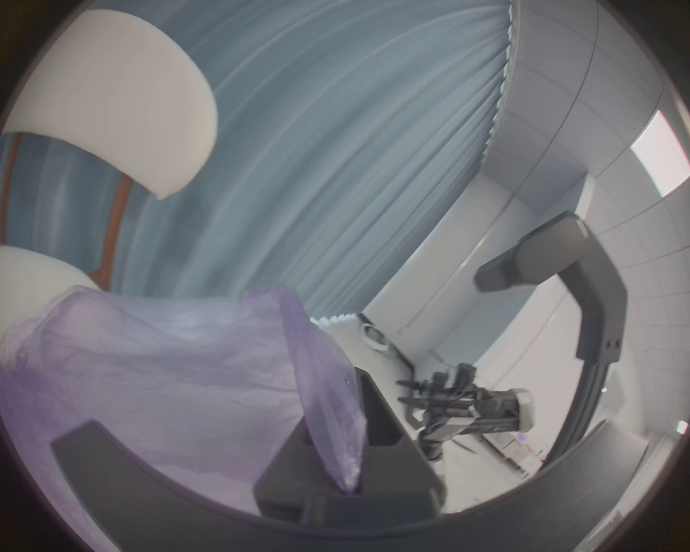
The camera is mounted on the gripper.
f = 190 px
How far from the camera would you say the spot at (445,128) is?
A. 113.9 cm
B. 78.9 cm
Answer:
B. 78.9 cm
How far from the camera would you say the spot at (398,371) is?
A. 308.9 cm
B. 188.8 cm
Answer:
B. 188.8 cm
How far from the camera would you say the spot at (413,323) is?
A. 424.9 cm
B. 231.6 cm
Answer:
B. 231.6 cm
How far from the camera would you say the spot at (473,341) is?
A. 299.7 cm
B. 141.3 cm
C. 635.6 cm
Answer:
B. 141.3 cm
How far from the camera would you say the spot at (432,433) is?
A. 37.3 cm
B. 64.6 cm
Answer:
A. 37.3 cm
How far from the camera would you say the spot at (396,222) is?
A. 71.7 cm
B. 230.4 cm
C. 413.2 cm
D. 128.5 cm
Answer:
D. 128.5 cm
